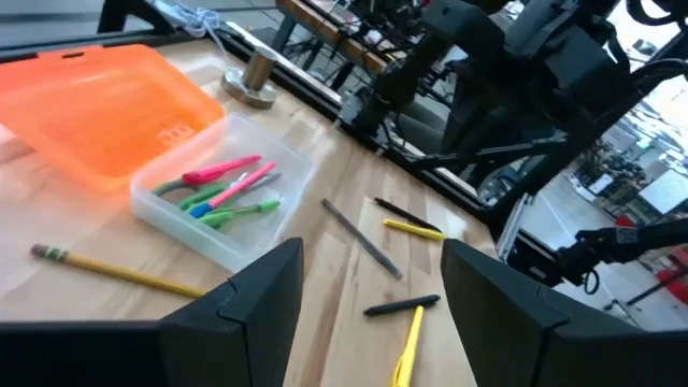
(1) Claim one: the pink pen at (201, 176) sits left of the yellow pencil at (51, 253). Claim two: the pink pen at (201, 176) sits right of the yellow pencil at (51, 253). Which claim is true, the first claim or the second claim?
Solution: The second claim
(2) Seen from the camera, does reaching the yellow pencil at (51, 253) from its left put the hand between the pink pen at (201, 176) and the yellow pencil at (51, 253)?
Solution: No
(3) Rotating the picture 90 degrees counterclockwise, which would sit farther right, the pink pen at (201, 176) or the yellow pencil at (51, 253)?
Solution: The yellow pencil
